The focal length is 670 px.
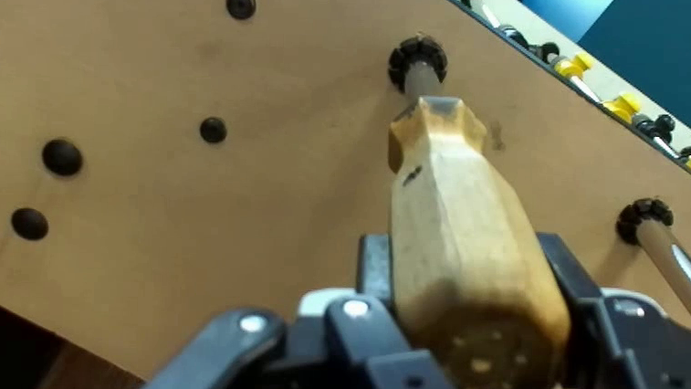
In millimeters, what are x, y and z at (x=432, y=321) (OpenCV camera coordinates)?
(16, 23, 122)

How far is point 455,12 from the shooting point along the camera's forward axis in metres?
0.319

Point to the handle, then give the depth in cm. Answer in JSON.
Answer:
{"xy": [465, 212], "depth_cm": 14.6}

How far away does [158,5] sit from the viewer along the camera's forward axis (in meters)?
0.322

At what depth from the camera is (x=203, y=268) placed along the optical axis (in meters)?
0.386

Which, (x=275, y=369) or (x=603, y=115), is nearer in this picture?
(x=275, y=369)

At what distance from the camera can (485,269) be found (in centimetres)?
12.4

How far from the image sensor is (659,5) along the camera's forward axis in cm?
213.5

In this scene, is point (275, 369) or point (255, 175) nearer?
point (275, 369)

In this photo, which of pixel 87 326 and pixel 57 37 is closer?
pixel 57 37

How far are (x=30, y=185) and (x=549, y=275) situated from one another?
31.7cm

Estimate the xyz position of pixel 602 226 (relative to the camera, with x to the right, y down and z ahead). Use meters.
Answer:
(0.138, 0.017, 0.365)

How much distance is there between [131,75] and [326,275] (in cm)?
15.2

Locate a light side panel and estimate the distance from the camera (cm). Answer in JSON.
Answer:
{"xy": [154, 73], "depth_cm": 33.7}

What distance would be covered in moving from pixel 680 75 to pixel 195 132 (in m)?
2.253

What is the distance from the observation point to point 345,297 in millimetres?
130

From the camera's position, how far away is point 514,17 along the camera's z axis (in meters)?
1.057

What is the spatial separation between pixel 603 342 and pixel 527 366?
1.4 cm

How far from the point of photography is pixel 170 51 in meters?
0.331
